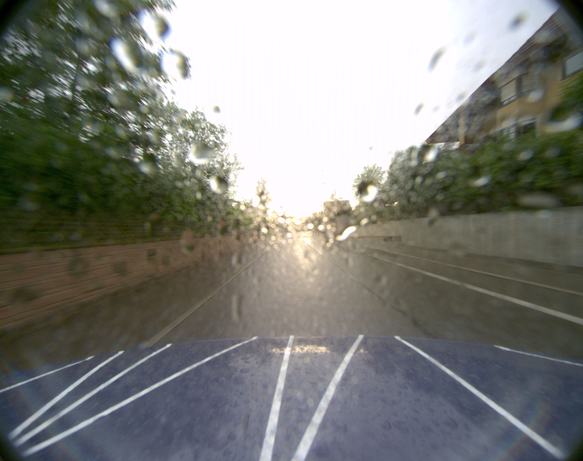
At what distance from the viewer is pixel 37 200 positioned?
13.1 ft

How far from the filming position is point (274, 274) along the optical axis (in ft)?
25.3

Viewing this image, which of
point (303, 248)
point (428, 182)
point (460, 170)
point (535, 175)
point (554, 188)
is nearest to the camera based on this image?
point (554, 188)

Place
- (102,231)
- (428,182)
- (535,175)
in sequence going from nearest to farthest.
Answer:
(102,231) → (535,175) → (428,182)

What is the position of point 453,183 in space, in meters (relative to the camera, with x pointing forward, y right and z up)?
(10.28, 8.07, 2.49)

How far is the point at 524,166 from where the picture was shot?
6.64m

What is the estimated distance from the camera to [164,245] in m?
7.39

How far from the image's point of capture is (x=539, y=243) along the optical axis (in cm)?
634

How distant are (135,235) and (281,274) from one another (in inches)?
216

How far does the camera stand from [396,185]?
12463 millimetres

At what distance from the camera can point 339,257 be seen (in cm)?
1150

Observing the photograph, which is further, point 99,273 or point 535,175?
point 535,175

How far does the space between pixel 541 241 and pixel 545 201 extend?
1323mm

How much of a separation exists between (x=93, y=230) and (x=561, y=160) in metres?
14.0

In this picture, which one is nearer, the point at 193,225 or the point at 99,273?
the point at 99,273

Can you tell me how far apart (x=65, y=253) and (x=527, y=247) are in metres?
12.5

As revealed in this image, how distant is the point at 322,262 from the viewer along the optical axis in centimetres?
1005

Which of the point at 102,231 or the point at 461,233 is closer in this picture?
the point at 102,231

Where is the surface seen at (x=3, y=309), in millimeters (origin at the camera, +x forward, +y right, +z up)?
(3183, -4498, -1186)

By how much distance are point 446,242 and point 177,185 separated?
12.8m

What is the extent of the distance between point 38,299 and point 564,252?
40.5 ft

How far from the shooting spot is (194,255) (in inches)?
378

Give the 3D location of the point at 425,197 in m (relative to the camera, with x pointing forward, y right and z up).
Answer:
(11.56, 7.49, 1.96)
